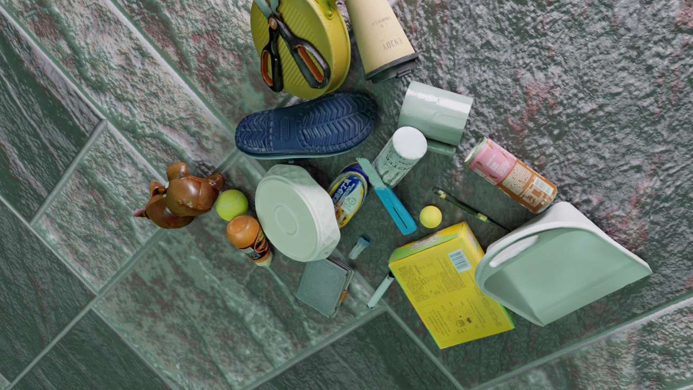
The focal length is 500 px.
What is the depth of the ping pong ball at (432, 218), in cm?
90.6
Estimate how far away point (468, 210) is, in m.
0.886
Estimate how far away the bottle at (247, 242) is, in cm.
102.7
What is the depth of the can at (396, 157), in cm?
83.7
